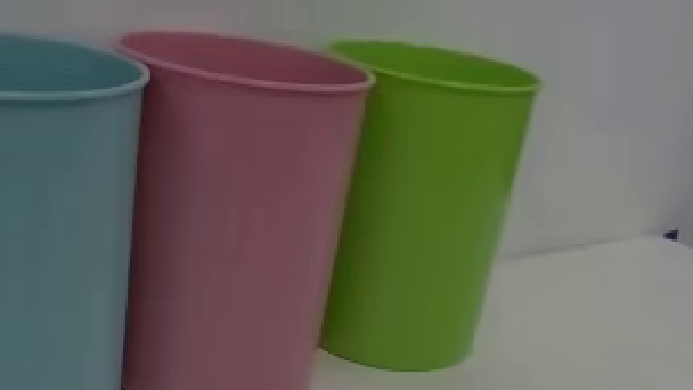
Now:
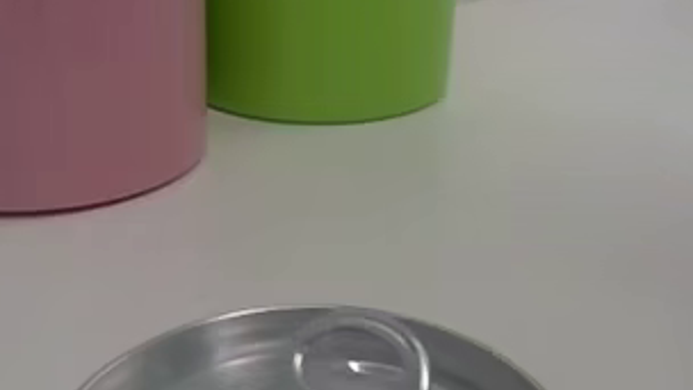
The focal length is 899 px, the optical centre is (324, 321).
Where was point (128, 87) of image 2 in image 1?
[279, 351]
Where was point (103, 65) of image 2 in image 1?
[268, 339]
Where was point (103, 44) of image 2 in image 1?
[271, 328]
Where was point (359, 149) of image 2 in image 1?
out of view
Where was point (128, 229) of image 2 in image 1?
out of view
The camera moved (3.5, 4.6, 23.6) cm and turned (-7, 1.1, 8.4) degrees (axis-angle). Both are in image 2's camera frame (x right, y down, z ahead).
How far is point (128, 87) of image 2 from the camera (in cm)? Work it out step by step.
Match in image 1: (279, 351)
Lens distortion: small
Corrected for the turn = (279, 351) rotated by (7, -1.1, -8.4) degrees = (258, 249)
Shift in y = 249 - 87 = 162 px
Pixels from centre = 249 - 321 = -72 px
Depth = (focal length * move down - pixels from centre * move ahead) / shift = (899 * 4.6 - (-72) * 23.6) / 162 = (4135.4 - (-1699.2)) / 162 = 5834.6 / 162 = 36.0 cm
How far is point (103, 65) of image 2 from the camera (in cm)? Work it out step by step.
Match in image 1: (268, 339)
Lens distortion: small
Corrected for the turn = (268, 339) rotated by (7, -1.1, -8.4) degrees = (246, 239)
Shift in y = 239 - 65 = 174 px
Pixels from centre = 239 - 321 = -82 px
Depth = (focal length * move down - pixels from centre * move ahead) / shift = (899 * 4.6 - (-82) * 23.6) / 174 = (4135.4 - (-1935.2)) / 174 = 6070.6 / 174 = 34.9 cm
